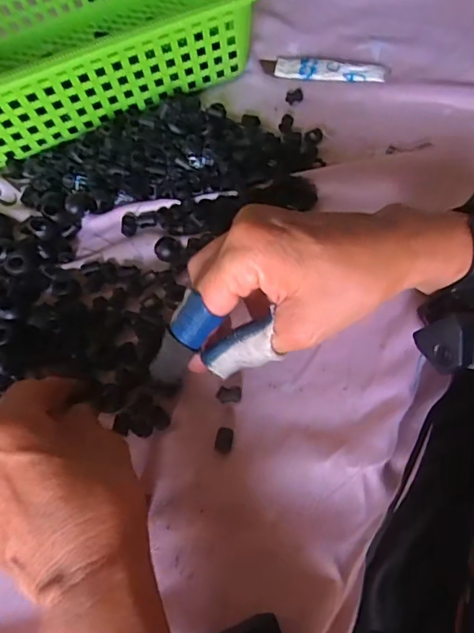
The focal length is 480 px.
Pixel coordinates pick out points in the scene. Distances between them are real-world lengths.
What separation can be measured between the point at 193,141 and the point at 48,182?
0.115 meters

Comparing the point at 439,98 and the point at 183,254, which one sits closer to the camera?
the point at 183,254

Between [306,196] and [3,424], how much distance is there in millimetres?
246

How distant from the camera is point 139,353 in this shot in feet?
1.065

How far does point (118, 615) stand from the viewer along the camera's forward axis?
186 millimetres

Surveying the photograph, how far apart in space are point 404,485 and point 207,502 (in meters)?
0.131

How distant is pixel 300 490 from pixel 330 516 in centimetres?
2.1

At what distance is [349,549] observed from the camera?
0.813 feet

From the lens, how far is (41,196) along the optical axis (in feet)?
1.290

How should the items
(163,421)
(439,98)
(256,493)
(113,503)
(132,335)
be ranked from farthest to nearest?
(439,98) > (132,335) > (163,421) > (256,493) > (113,503)

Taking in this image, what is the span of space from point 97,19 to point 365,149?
12.00 inches

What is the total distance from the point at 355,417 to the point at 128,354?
15.1 cm

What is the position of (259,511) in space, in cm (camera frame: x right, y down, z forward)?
(1.4, 11.0, 26.4)

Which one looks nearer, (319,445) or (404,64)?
(319,445)

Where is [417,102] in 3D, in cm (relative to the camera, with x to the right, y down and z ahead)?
(15.2, -17.4, 39.5)

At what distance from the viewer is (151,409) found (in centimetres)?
30.4

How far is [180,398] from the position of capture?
30.6 centimetres

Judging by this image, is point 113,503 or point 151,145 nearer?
point 113,503

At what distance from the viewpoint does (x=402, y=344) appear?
29.6cm

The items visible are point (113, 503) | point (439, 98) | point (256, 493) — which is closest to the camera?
point (113, 503)

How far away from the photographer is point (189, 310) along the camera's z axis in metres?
0.256

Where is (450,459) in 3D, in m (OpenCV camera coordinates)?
(0.147, 0.099, 0.309)

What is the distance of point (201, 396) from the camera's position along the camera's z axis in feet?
0.998
